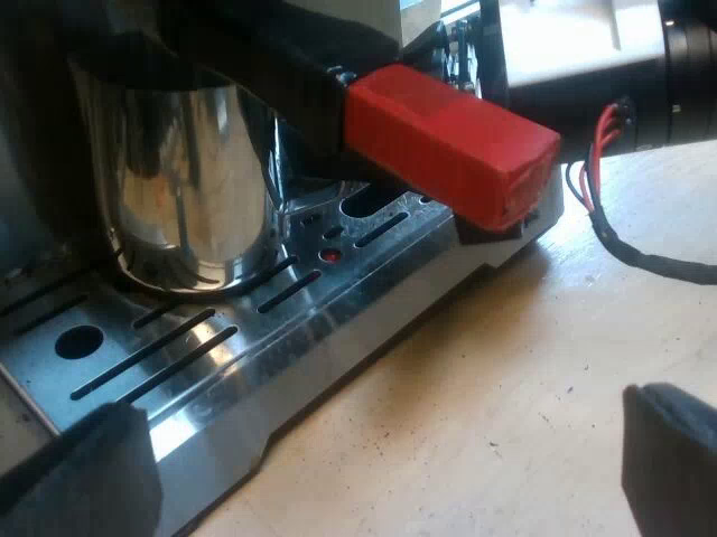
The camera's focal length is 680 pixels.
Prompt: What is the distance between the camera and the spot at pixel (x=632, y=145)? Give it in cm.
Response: It's about 23.4 cm away.

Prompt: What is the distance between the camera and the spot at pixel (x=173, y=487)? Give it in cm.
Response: It's about 26.0 cm away.

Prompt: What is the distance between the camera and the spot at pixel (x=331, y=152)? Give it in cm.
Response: It's about 16.8 cm away.

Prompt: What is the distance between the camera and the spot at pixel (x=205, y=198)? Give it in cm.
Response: It's about 27.1 cm away.

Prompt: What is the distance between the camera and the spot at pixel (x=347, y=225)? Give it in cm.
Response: It's about 34.2 cm away.

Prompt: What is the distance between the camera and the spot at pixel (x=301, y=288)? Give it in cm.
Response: It's about 31.0 cm away.

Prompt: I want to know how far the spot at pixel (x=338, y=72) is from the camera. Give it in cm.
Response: Roughly 15.7 cm from the viewpoint.

